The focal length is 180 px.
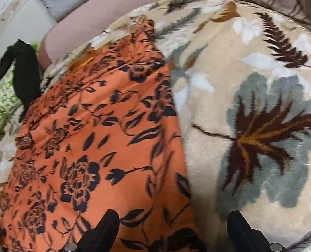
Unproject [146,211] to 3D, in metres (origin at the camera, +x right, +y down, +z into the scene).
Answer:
(-0.008, 0.073, 0.138)

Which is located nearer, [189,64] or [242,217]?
[242,217]

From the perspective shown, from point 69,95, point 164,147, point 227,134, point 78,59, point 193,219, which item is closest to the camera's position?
point 193,219

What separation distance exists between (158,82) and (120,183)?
0.143 metres

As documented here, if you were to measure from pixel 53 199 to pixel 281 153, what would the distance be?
269 mm

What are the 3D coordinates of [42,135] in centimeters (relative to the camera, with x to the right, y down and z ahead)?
(-23.9, 0.7, 31.8)

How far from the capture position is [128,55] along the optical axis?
1.130 ft

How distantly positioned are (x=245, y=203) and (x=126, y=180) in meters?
0.110

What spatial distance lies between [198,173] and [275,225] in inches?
2.97

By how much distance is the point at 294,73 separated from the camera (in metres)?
0.152

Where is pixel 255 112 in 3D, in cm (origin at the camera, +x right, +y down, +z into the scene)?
(9.2, -1.6, 14.7)

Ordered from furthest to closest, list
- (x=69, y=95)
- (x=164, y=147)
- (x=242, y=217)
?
(x=69, y=95) > (x=164, y=147) > (x=242, y=217)

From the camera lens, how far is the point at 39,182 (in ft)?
0.782

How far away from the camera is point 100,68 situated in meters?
0.361

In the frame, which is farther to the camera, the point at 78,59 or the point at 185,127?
the point at 78,59

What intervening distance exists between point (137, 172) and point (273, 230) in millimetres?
130

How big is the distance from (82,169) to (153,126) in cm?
10.3

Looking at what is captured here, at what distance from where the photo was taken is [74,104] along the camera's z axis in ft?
0.969

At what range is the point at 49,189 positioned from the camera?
21.5 cm

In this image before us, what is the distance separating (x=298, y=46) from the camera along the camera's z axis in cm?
17.9

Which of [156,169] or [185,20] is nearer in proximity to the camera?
[156,169]

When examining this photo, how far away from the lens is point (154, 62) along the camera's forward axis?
267mm

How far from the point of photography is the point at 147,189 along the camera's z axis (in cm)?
15.0
